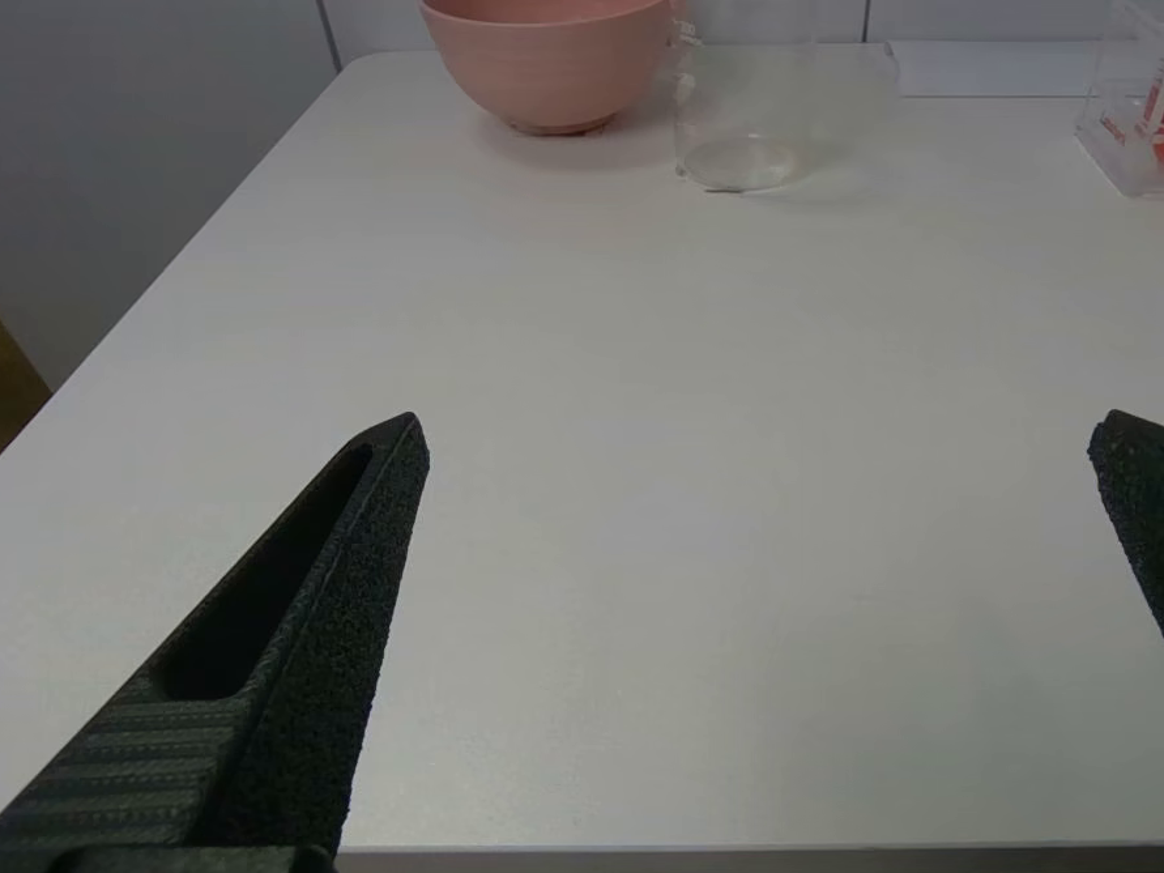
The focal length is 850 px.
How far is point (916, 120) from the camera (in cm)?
50.0
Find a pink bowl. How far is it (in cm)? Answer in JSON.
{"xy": [553, 60], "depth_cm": 45.1}
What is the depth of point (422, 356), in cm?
35.7
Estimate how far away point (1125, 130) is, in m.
0.46
